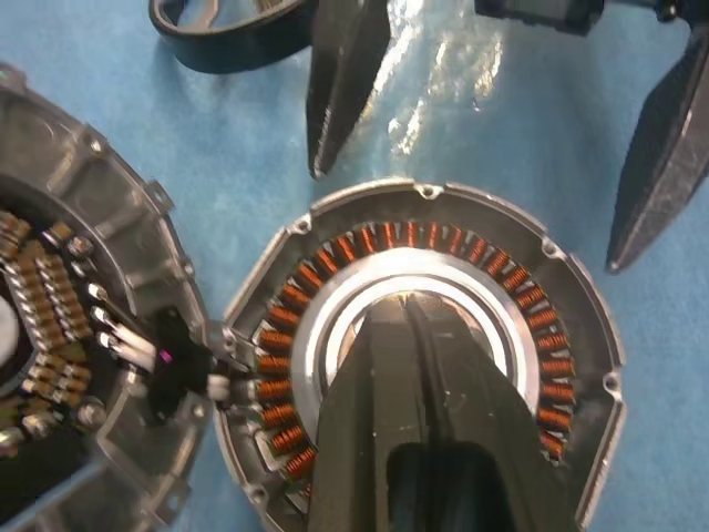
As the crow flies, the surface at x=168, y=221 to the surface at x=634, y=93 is 176 millimeters.
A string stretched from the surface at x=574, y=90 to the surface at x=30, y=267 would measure 183 millimeters.
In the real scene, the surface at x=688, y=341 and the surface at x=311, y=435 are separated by 122 millimeters, point to point.
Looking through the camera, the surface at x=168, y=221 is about 97 millimeters away.
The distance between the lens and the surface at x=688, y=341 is 135 millimeters.
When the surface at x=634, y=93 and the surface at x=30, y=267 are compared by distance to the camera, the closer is the surface at x=30, y=267.
